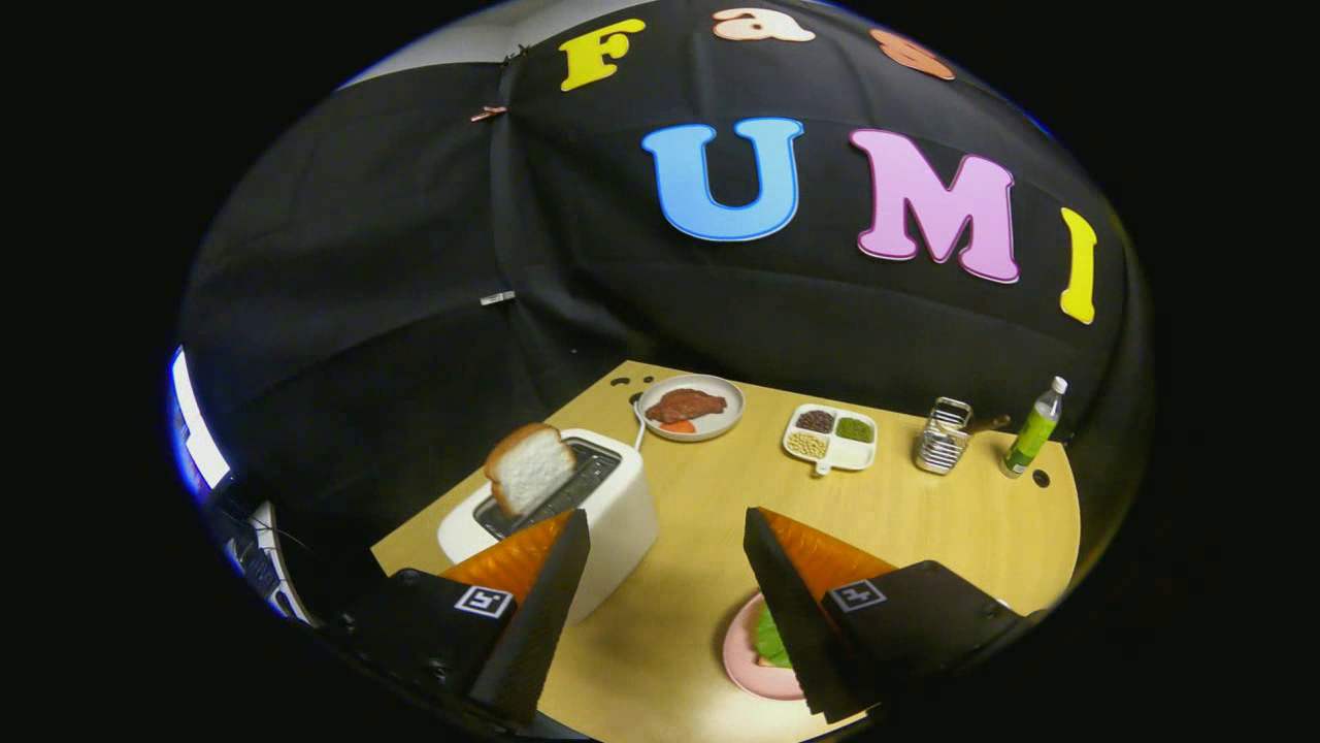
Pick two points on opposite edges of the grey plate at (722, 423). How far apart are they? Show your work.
True size ≈ 20.8 cm
Edges: (633, 408), (744, 408)
Apparent size = 744 - 633 = 111 px
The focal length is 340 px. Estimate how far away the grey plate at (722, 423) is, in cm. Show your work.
Distance from the camera = focal length * true size / apparent size = 340 * 20.8 / 111 = 63.7 cm
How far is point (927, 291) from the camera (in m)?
0.477
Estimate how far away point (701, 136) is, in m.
0.488
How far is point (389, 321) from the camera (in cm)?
54.9
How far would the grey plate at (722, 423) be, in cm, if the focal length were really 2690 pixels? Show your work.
Distance from the camera = focal length * true size / apparent size = 2690 * 20.8 / 111 = 504.1 cm
